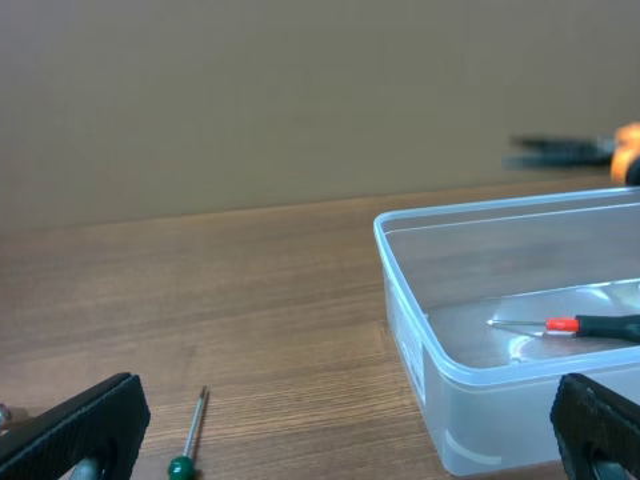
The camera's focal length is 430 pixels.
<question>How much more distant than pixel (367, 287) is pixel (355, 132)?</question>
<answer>6.3 inches.</answer>
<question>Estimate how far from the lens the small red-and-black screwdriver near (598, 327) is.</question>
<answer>13.0 inches.</answer>
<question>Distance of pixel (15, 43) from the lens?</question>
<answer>20.0 inches.</answer>
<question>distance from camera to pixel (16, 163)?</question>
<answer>22.4 inches.</answer>
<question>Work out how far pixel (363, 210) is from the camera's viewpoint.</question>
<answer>23.3 inches.</answer>
